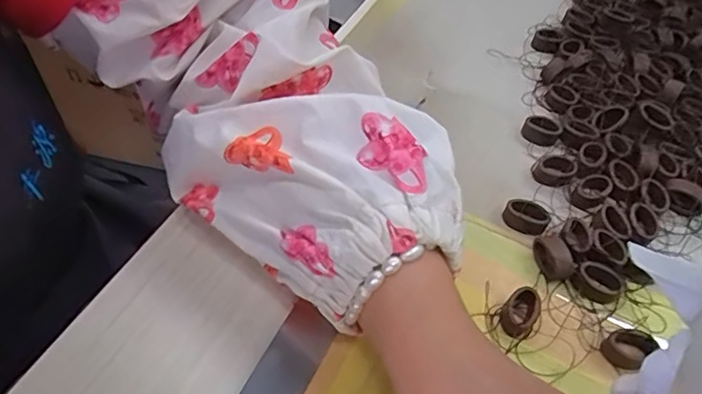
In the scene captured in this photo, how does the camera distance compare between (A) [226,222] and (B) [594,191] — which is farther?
(B) [594,191]

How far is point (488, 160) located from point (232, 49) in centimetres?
15.6

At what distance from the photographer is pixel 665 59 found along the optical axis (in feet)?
1.157

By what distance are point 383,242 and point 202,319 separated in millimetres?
91

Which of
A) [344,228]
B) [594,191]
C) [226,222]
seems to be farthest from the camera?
[594,191]

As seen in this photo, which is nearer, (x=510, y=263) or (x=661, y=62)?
(x=510, y=263)

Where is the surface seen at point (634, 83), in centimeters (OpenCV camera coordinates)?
(17.9, -7.2, 33.7)

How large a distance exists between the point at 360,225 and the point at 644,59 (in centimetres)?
26.5

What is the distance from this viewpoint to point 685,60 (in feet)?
1.170

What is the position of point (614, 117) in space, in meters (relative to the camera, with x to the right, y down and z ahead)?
(0.152, -0.046, 0.308)

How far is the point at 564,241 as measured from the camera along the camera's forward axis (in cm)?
25.0

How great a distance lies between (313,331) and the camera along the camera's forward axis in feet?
0.793

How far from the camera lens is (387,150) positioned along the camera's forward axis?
0.198 metres

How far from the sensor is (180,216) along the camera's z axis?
0.258 metres

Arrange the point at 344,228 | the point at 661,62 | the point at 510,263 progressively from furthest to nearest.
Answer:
the point at 661,62
the point at 510,263
the point at 344,228

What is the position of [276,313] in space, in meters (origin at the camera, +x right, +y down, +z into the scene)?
(-0.032, 0.051, 0.232)

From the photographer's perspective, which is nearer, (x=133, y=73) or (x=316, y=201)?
(x=316, y=201)

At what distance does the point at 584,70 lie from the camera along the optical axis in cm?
34.0

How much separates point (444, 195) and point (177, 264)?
0.125 metres

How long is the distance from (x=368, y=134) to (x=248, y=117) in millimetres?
48

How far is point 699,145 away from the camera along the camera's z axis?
31.2cm

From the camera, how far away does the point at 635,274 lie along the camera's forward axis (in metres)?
0.245

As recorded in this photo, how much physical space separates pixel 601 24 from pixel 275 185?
28.8 cm
